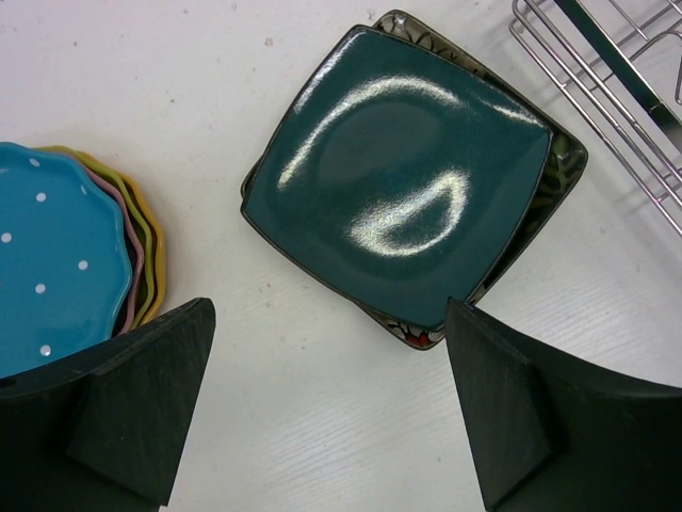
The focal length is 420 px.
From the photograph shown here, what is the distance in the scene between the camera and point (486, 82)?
11.41 inches

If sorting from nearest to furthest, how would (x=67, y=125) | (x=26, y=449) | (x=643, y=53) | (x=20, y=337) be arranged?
(x=26, y=449), (x=20, y=337), (x=643, y=53), (x=67, y=125)

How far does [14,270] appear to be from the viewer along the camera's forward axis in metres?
0.295

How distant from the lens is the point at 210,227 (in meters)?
0.349

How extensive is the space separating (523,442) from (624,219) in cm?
30.4

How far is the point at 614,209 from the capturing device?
0.320 meters

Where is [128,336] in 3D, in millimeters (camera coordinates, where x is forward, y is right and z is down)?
(106, -55, 19)

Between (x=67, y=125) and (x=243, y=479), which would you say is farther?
(x=67, y=125)

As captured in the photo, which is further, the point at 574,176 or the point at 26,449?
the point at 574,176

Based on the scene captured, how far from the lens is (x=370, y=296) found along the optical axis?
11.41 inches

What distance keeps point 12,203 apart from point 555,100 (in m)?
0.422

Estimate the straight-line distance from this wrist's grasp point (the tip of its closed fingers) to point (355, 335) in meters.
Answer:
0.190

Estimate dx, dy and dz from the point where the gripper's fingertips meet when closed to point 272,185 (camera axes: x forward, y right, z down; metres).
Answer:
(0.145, -0.045, -0.070)

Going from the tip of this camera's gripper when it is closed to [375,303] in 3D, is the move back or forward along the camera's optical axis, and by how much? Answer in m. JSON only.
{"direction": "forward", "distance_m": 0.140}

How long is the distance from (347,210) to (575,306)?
0.192 meters

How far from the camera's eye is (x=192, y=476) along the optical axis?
0.340 meters

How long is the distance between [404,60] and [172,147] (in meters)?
0.205

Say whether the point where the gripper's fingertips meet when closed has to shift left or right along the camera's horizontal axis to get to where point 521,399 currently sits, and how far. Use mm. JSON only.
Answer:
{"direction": "right", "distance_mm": 43}

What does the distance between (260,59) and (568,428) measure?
0.364 m

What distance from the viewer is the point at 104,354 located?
0.093 meters

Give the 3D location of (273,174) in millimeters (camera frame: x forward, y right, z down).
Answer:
(295, -50, -62)

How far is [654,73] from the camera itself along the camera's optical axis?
321mm

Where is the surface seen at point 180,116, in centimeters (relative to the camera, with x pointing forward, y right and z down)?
(35.6, -14.1, -12.5)

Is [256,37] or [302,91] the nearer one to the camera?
[302,91]

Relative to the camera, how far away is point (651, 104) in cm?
22.7

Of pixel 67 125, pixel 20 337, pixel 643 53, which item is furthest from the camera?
pixel 67 125

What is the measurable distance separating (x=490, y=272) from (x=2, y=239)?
0.350 metres
